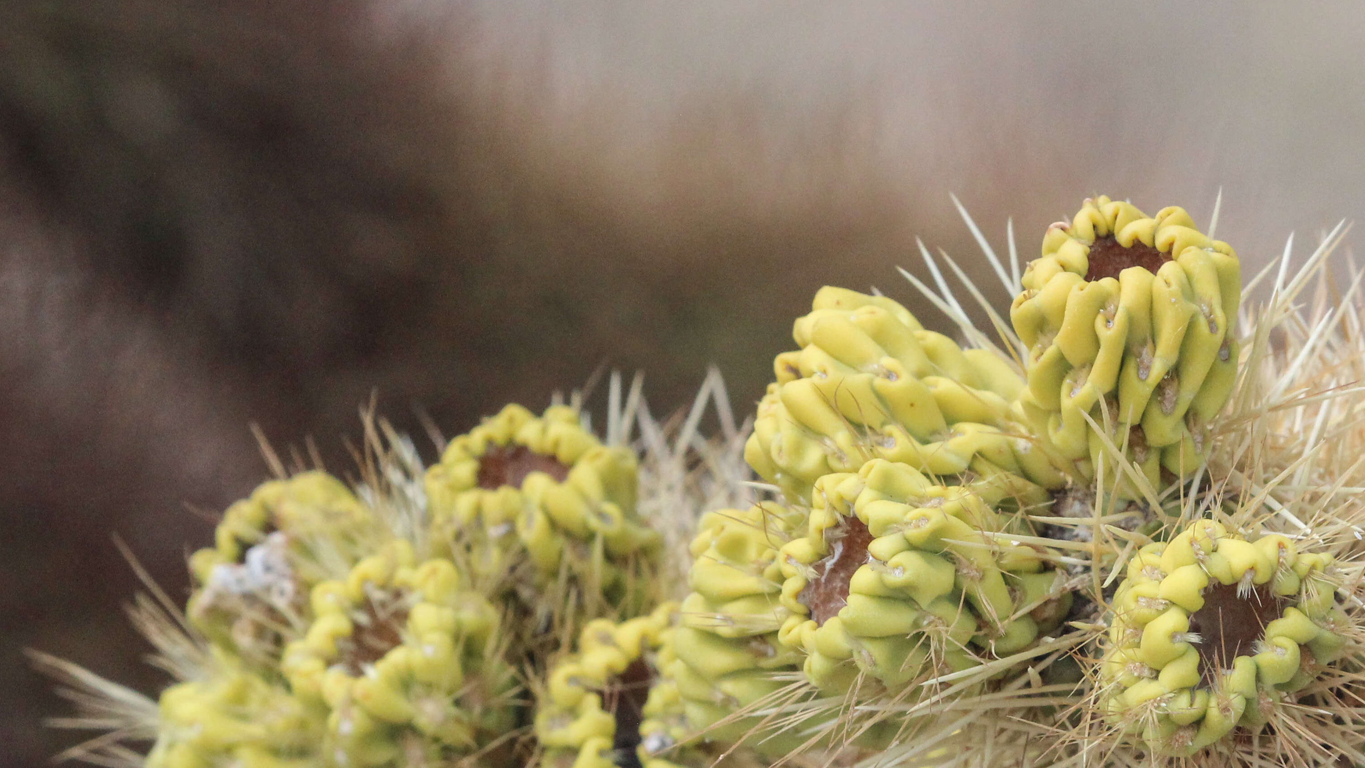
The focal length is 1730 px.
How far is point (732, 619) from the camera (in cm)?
14.1
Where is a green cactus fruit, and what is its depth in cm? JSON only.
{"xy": [892, 405], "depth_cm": 13.5}
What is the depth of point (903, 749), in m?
0.139
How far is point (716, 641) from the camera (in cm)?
14.5
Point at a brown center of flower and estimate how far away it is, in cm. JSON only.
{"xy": [628, 715], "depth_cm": 17.1}
